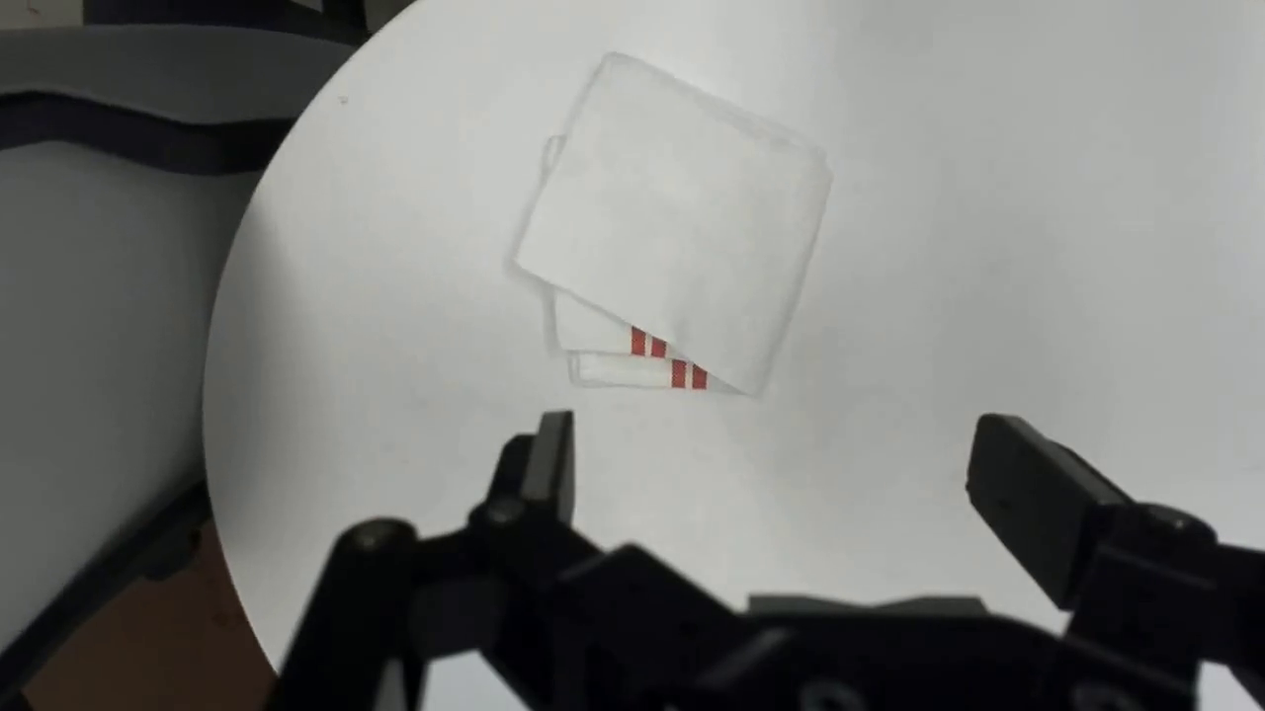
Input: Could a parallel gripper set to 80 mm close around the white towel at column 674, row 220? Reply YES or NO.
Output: NO.
